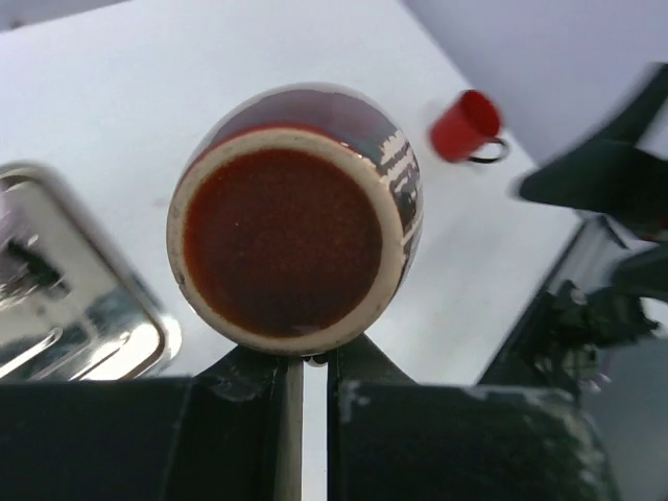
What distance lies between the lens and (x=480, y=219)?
67.6 cm

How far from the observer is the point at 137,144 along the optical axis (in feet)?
1.560

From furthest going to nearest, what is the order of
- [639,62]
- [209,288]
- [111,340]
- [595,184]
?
[639,62] > [111,340] > [595,184] > [209,288]

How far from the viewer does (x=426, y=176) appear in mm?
655

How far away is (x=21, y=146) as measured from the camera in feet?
1.387

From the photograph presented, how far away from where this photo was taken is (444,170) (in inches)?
26.66

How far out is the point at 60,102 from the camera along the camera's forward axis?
17.85 inches

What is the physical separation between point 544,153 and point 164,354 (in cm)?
77.5

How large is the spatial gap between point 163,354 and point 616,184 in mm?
416

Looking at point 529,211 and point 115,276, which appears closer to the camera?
point 115,276

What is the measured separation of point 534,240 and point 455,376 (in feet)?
1.018

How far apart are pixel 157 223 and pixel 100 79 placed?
0.193 m

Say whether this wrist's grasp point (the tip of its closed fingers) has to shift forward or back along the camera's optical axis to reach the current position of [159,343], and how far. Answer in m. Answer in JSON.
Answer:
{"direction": "forward", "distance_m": 0.266}

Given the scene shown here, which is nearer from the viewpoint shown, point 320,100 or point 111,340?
point 320,100

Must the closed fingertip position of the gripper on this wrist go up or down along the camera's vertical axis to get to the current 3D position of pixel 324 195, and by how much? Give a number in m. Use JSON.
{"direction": "up", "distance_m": 0.029}

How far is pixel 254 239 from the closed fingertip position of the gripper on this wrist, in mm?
70

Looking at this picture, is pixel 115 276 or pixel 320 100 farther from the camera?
pixel 115 276

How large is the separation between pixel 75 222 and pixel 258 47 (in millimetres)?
361

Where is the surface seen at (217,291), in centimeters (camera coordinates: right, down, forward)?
(-2.5, 0.7, 8.6)

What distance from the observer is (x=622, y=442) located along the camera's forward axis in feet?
2.139

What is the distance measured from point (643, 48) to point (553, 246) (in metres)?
0.332

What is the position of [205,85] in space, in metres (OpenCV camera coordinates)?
(-0.171, -0.226, 0.540)

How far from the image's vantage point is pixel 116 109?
0.479 metres

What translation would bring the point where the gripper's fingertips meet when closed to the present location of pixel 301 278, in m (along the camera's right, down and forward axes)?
(-0.002, -0.013, -0.065)

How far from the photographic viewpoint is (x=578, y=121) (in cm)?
74.3

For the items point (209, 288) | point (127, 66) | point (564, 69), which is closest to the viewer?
point (209, 288)

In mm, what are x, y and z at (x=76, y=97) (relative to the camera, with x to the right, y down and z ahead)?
(-295, -181, 463)
